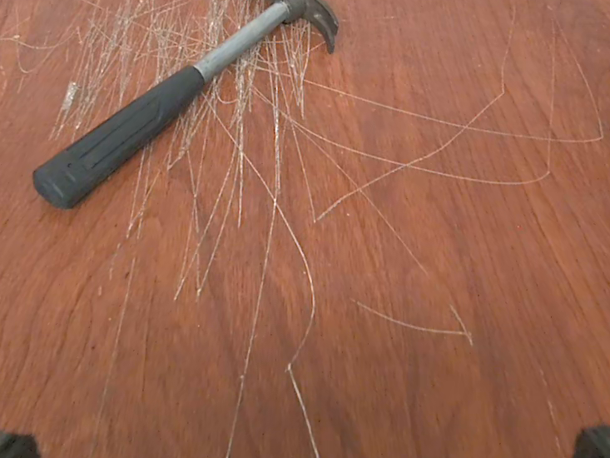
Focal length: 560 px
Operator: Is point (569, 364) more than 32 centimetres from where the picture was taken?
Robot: nope
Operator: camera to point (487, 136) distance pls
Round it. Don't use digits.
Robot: twenty-six centimetres
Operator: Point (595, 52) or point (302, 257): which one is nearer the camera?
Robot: point (302, 257)
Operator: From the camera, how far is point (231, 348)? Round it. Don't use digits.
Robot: nineteen centimetres
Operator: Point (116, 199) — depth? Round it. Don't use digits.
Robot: twenty-one centimetres
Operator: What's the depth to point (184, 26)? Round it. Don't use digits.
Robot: twenty-seven centimetres
